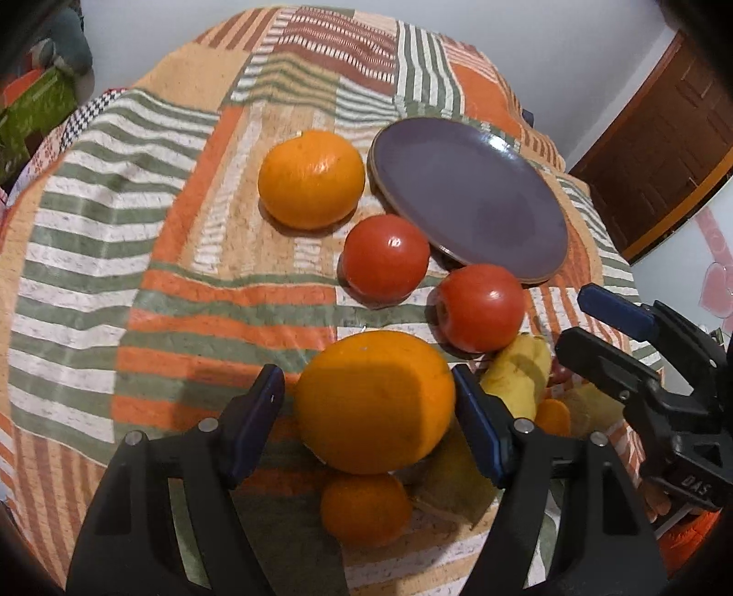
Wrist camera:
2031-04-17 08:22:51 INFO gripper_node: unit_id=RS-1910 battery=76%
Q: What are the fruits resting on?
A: A patterned cloth
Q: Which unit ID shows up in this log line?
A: RS-1910
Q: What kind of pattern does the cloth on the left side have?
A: It has wavy green and white stripes.
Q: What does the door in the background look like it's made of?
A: Brown wood
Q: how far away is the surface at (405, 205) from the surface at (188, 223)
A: About 145 mm
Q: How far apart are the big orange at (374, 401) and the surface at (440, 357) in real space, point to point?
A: About 33 mm
